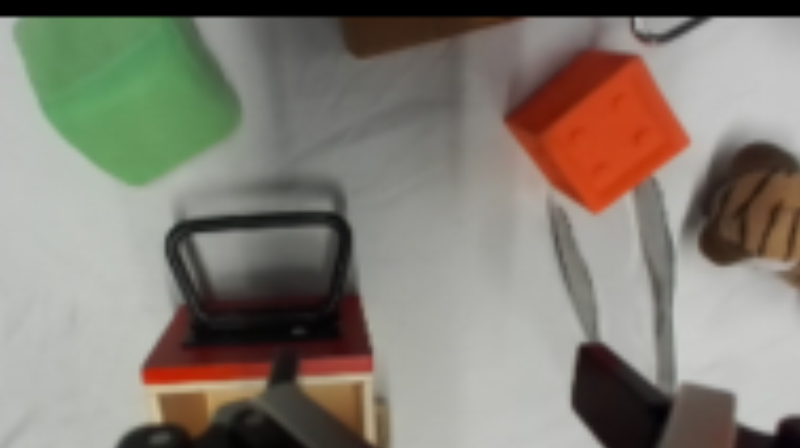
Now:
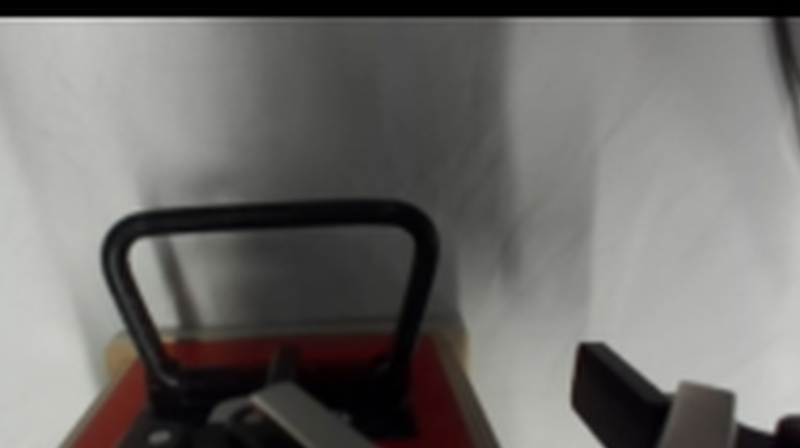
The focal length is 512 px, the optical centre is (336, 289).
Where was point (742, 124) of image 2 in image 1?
[545, 306]
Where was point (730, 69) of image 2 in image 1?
[536, 279]
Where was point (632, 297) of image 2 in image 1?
[486, 392]
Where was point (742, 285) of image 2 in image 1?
[550, 385]
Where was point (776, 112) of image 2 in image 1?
[564, 300]
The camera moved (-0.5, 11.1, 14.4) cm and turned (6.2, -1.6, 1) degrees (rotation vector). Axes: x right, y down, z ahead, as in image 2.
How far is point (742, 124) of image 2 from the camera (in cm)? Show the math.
Match in image 1: (545, 306)
Lens distortion: small
With the camera's turn undone = (545, 306) rotated by (-6.2, 1.6, -1) degrees = (565, 359)
Disparity in y = 359 - 124 = 235 px
Pixels from centre = 359 - 289 = 70 px
Depth = (focal length * move down - pixels from centre * move ahead) / disparity = (512 * 11.1 - 70 * 14.4) / 235 = (5683.2 - 1008) / 235 = 4675.2 / 235 = 19.9 cm
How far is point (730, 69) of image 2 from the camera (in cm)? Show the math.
Match in image 1: (536, 279)
Lens distortion: small
With the camera's turn undone = (536, 279) rotated by (-6.2, 1.6, -1) degrees = (554, 331)
Disparity in y = 331 - 69 = 262 px
Pixels from centre = 331 - 289 = 42 px
Depth = (focal length * move down - pixels from centre * move ahead) / disparity = (512 * 11.1 - 42 * 14.4) / 262 = (5683.2 - 604.8) / 262 = 5078.4 / 262 = 19.4 cm
